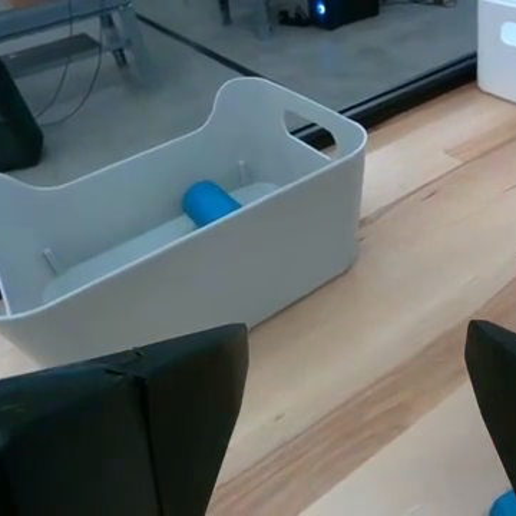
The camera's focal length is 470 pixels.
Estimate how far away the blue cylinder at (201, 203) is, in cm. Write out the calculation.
True size: about 3.0 cm
Edges: (186, 211), (224, 192)
Apparent size = sqrt((224 - 186)^2 + (211 - 192)^2) = 42 px
Distance from the camera = focal length * true size / apparent size = 470 * 3.0 / 42 = 33.6 cm
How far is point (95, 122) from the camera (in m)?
2.395
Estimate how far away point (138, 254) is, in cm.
31.5
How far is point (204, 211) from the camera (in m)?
0.313
